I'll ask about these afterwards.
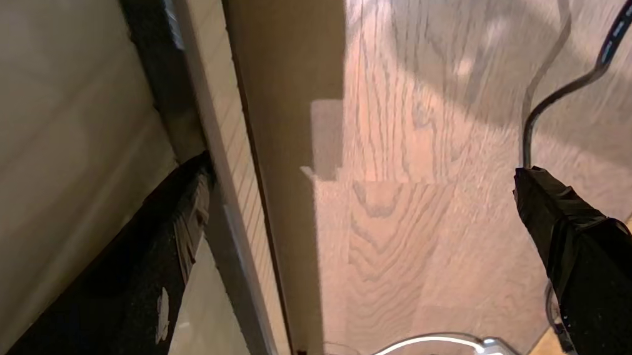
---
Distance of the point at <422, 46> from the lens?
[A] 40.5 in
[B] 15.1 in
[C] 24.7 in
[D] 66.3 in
B
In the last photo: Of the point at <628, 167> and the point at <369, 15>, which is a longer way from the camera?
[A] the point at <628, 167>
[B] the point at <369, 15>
A
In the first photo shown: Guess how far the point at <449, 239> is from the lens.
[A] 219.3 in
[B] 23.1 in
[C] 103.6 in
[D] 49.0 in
B
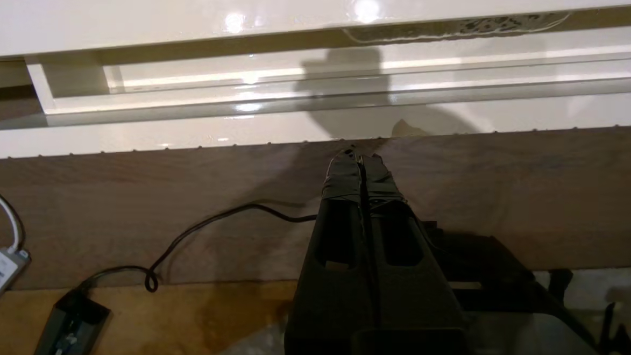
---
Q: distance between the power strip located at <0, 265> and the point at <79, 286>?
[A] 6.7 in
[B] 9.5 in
A
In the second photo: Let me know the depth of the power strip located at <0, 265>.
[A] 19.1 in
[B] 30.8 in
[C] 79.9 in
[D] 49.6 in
B
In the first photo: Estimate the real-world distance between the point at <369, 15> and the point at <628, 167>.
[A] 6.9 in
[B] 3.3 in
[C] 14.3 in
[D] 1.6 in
C
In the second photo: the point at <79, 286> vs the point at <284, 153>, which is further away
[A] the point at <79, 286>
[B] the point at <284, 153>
A
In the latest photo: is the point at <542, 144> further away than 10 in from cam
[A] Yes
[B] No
A
